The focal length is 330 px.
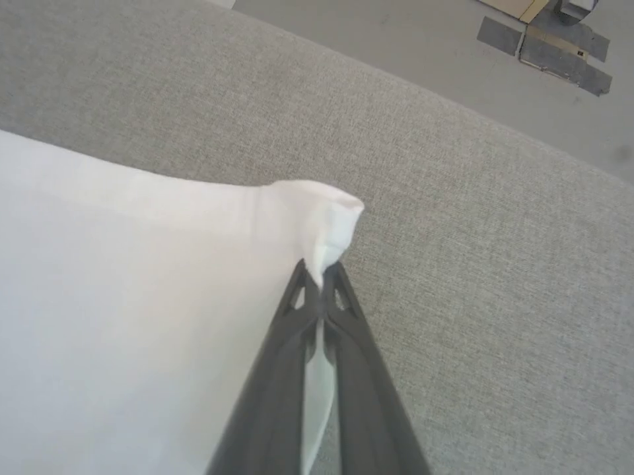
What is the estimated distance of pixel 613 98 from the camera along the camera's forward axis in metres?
0.516

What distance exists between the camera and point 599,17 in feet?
1.757

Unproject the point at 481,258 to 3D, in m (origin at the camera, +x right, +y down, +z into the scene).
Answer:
(0.073, 0.009, 0.147)

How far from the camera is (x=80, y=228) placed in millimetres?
135

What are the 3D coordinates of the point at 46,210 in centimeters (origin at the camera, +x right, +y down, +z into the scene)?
(-11.8, -1.2, 13.5)

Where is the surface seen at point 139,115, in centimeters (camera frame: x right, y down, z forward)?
(-8.1, -5.6, 14.6)

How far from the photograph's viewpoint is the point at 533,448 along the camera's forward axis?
0.446ft

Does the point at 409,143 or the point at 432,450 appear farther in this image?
the point at 409,143

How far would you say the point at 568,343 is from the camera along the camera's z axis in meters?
0.144

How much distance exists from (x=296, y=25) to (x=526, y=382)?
0.563 metres

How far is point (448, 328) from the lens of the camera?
140 mm

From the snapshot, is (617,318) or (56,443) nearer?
(56,443)

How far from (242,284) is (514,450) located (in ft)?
0.437

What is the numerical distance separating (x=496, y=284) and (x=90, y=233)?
7.00 inches

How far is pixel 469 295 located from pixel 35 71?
0.744ft

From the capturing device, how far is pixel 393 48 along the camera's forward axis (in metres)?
0.513

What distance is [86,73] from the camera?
0.148m

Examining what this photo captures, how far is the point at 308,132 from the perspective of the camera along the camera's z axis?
15.3 centimetres

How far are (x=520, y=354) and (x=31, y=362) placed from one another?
20.6cm

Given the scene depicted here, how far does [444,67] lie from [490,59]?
7.7cm
